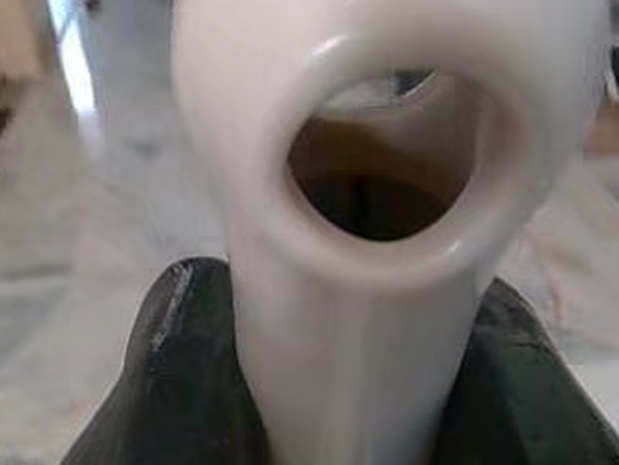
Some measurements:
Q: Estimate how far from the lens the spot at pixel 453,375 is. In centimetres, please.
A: 7.3 cm
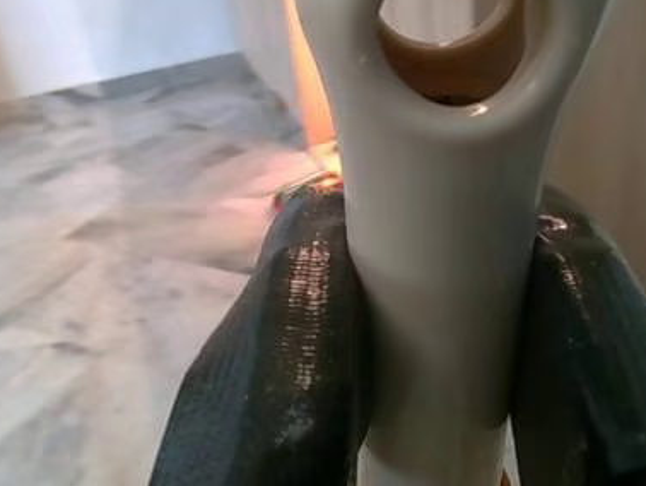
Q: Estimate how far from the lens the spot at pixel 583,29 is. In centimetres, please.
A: 5.8 cm
